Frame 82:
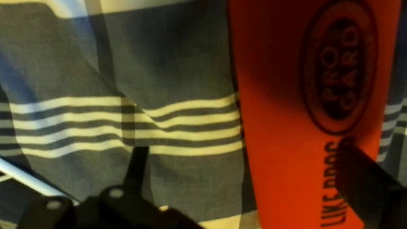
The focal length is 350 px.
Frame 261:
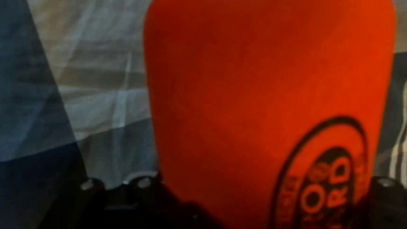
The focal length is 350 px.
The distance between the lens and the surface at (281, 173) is 0.118 m.
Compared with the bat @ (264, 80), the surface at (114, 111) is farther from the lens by 0.082 m.
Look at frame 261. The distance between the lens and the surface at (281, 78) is 0.109 m.
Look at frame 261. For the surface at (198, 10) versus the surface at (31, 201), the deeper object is the surface at (31, 201).
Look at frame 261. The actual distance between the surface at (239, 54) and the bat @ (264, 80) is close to 0.011 m.
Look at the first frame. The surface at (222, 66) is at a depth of 0.212 m.
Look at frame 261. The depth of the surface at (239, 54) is 0.109 m.
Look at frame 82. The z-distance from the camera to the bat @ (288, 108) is 0.189 m.
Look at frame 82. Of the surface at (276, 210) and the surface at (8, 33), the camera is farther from the surface at (276, 210).
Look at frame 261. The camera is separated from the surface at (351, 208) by 0.127 m.
